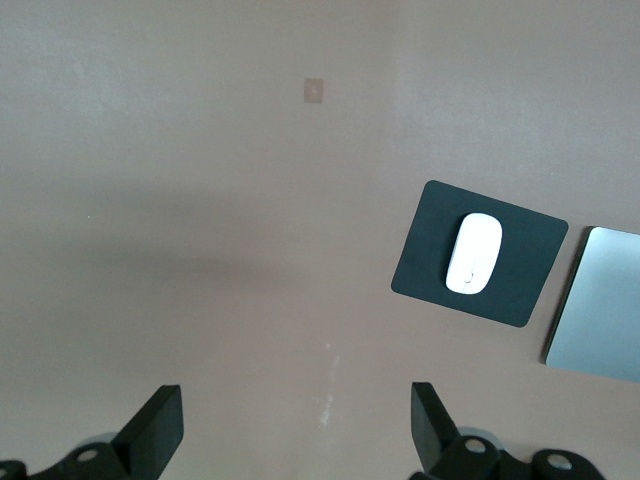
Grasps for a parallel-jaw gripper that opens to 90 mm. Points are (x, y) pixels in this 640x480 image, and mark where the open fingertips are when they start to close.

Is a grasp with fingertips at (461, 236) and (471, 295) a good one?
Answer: No

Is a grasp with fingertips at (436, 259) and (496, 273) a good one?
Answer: Yes

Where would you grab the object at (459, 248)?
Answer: [[443, 246], [498, 259]]

